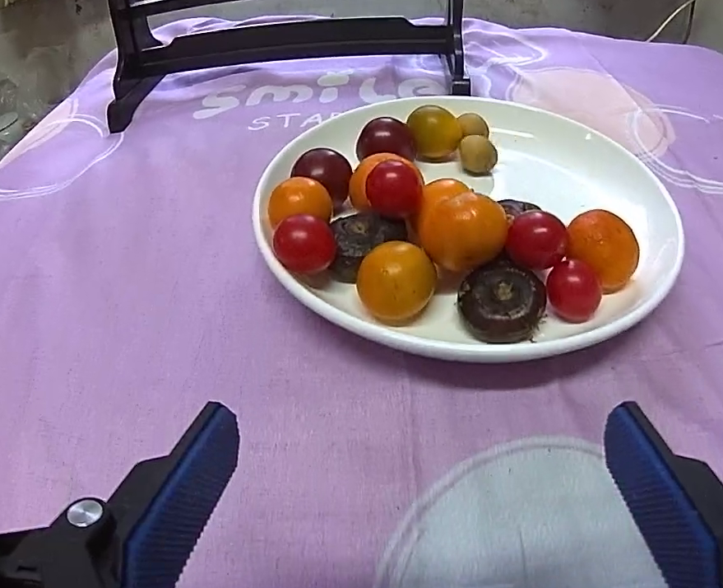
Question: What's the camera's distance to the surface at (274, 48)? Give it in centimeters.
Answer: about 46.3 centimeters

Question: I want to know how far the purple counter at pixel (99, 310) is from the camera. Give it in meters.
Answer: about 0.274 meters

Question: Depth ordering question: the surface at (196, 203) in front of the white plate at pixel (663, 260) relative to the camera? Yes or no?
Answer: no

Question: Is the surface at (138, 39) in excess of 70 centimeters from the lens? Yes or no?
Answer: no

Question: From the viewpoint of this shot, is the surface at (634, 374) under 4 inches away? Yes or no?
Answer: no

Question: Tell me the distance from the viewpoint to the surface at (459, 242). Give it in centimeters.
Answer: about 22.9 centimeters

